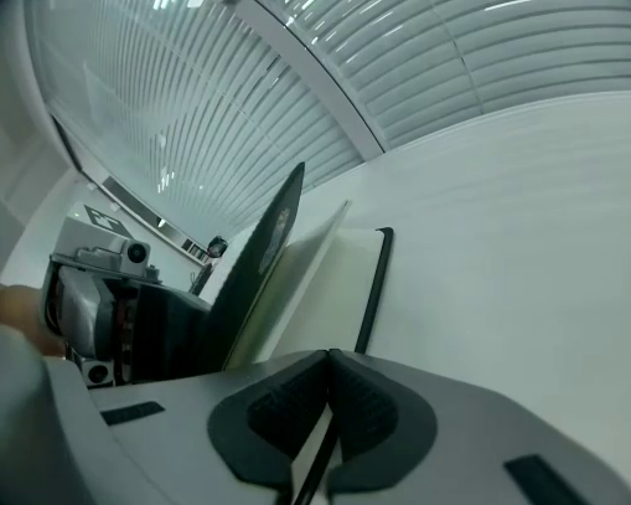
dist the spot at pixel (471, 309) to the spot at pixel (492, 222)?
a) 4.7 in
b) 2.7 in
b) 2.7 in
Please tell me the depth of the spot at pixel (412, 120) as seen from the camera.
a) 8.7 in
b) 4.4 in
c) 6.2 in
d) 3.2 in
a) 8.7 in
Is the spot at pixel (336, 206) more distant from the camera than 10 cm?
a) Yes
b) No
a) Yes
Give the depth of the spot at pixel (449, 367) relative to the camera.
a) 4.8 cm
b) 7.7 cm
b) 7.7 cm
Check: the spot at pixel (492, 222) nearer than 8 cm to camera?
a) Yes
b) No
b) No
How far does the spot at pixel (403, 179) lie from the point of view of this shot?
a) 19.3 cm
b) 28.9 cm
a) 19.3 cm
